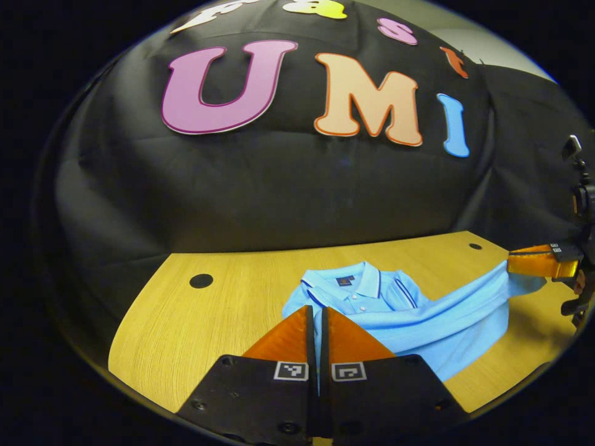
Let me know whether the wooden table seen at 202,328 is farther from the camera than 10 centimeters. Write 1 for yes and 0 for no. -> 1
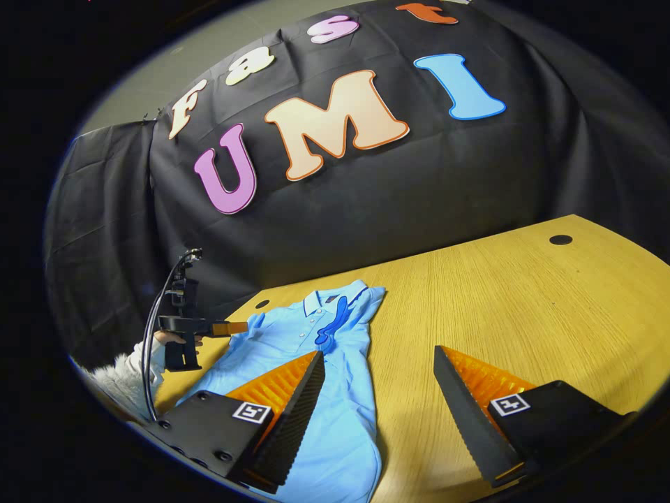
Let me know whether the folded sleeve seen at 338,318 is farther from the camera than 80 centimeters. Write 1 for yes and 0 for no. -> 0
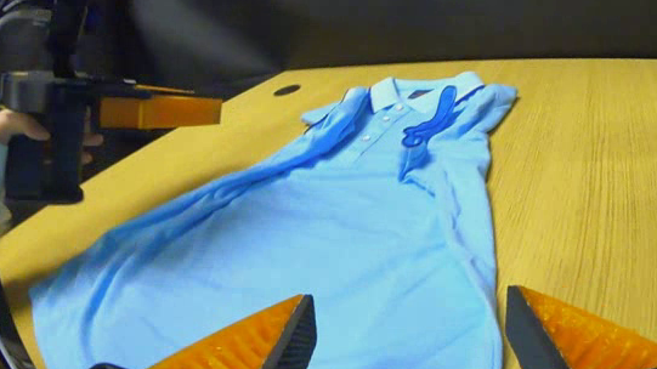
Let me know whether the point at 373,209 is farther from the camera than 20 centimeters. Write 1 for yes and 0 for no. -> 1
